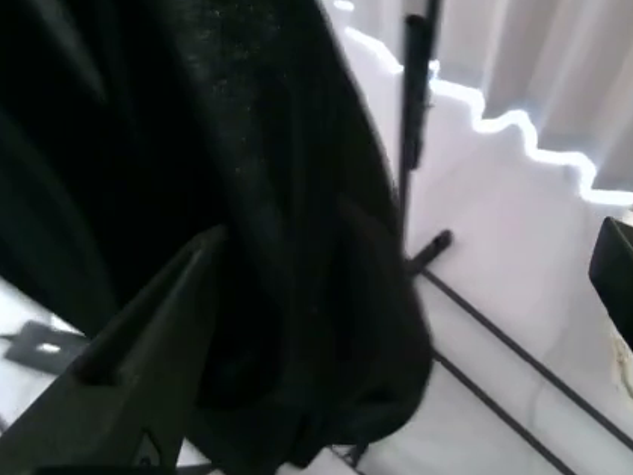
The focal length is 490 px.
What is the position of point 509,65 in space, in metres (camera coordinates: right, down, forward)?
(0.505, -0.449, 1.216)

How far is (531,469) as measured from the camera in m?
0.994

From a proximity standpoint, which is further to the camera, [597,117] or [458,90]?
[458,90]

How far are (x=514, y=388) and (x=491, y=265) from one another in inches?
12.42

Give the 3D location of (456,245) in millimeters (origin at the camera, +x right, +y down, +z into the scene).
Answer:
(378, 20, 1267)

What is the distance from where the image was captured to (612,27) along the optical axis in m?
0.943

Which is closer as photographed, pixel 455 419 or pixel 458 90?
pixel 455 419

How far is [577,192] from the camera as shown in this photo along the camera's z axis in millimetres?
1269

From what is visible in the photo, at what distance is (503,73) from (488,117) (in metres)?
0.162

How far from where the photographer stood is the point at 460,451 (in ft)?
3.366

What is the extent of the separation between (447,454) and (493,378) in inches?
8.12

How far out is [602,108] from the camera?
1087 mm

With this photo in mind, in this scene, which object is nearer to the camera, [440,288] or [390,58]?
[440,288]

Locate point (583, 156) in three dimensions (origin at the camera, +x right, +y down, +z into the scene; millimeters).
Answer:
(724, -221, 1234)

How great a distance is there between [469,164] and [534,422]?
722mm

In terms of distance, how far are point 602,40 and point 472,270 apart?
606 mm

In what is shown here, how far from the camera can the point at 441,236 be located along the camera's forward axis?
125.3 cm

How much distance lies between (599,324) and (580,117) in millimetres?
523

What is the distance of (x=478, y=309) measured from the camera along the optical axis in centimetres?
118.0

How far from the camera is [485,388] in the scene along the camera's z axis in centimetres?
109.3

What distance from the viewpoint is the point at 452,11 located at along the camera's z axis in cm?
126.1
